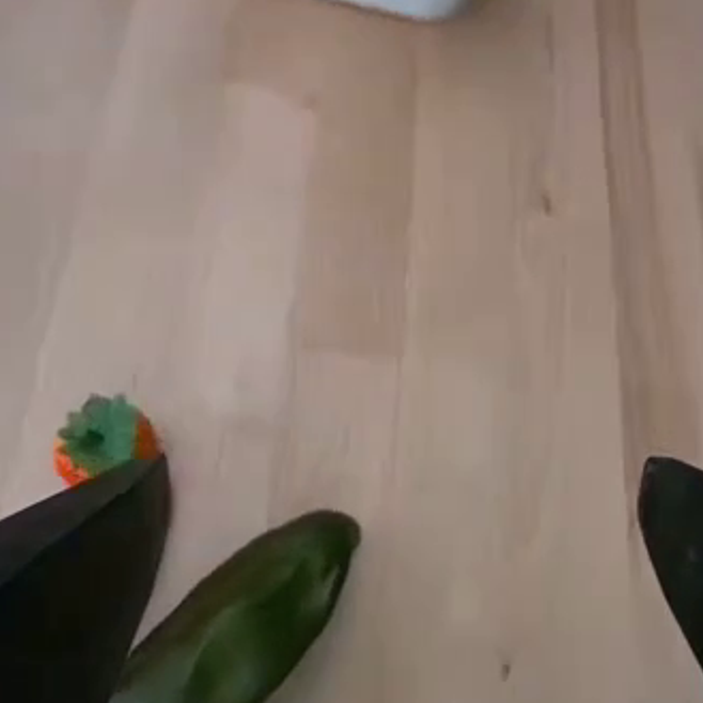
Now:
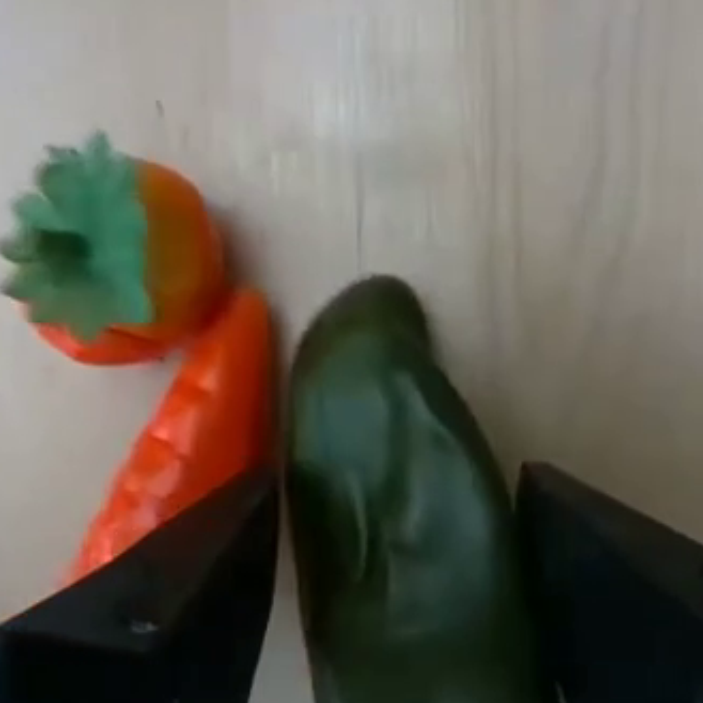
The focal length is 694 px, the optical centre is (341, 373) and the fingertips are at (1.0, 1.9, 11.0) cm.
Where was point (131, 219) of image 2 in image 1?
[128, 431]
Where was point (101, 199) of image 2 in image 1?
[114, 421]
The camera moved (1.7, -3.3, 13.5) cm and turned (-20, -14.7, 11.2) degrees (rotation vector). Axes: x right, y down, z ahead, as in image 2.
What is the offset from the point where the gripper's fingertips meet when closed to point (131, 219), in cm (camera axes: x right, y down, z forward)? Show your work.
Same point in image 1: (128, 431)
Lens distortion: small
Corrected for the turn = (128, 431) rotated by (20, 14.7, -11.2) degrees = (301, 210)
Shift in x = 301 − 131 = 170 px
Pixels from centre = 301 − 341 = -40 px
Depth = (focal length × move right − pixels from centre × move ahead) / shift = (694 × 1.7 − (-40) × 13.5) / 170 = (1179.8 − (-540)) / 170 = 1719.8 / 170 = 10.1 cm
Right of the camera = (x − centre x) × depth / focal length = (131 − 341) × 10.1 / 694 = -3.1 cm
Down from the camera = (y − centre y) × depth / focal length = (219 − 373) × 10.1 / 694 = -2.2 cm
From the fingertips = (right, down, depth) − fingertips = (-3.1, -2.2, 10.1) − (1.0, 1.9, 11.0) = (-4.1, -4.1, -0.9) cm
Between the fingers? no
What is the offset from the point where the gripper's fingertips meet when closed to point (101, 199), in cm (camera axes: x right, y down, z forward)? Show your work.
Same point in image 1: (114, 421)
Lens distortion: small
Corrected for the turn = (114, 421) rotated by (20, 14.7, -11.2) degrees = (286, 203)
Shift in x = 286 − 101 = 185 px
Pixels from centre = 286 − 341 = -55 px
Depth = (focal length × move right − pixels from centre × move ahead) / shift = (694 × 1.7 − (-55) × 13.5) / 185 = (1179.8 − (-742.5)) / 185 = 1922.3 / 185 = 10.4 cm
Right of the camera = (x − centre x) × depth / focal length = (101 − 341) × 10.4 / 694 = -3.6 cm
Down from the camera = (y − centre y) × depth / focal length = (199 − 373) × 10.4 / 694 = -2.6 cm
From the fingertips = (right, down, depth) − fingertips = (-3.6, -2.6, 10.4) − (1.0, 1.9, 11.0) = (-4.6, -4.5, -0.6) cm
Between the fingers? no
